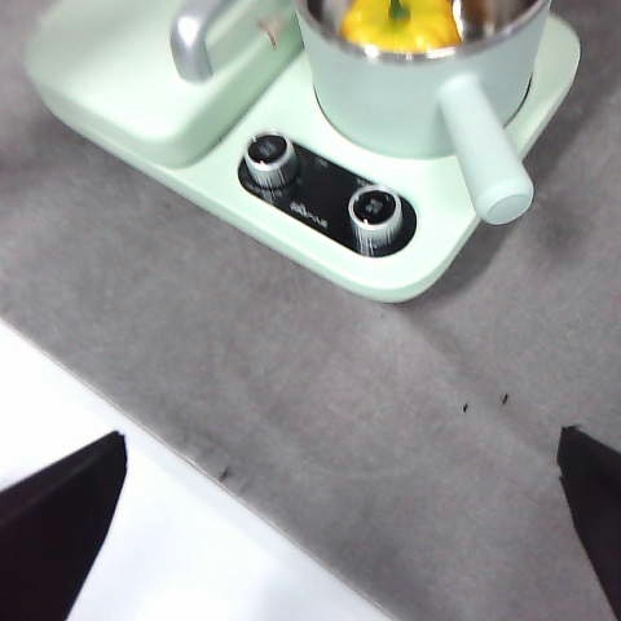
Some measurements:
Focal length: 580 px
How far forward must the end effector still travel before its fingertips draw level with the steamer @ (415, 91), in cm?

25.4cm ahead.

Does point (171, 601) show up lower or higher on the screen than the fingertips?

In the photo, point (171, 601) appears lower than the fingertips.

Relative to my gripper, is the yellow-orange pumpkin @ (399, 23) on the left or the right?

right

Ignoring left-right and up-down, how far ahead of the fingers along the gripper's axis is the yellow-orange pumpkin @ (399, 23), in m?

Something like 0.309m.

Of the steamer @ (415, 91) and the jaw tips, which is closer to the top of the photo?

The steamer @ (415, 91) is nearer the top of the photo than the jaw tips.

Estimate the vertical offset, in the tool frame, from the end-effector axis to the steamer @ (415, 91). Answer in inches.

It's 2.6in up.

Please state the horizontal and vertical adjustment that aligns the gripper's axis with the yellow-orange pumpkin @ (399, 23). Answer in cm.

It's 3.6cm right and 10.6cm up.

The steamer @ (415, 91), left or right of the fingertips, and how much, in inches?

1.7in right, approximately.

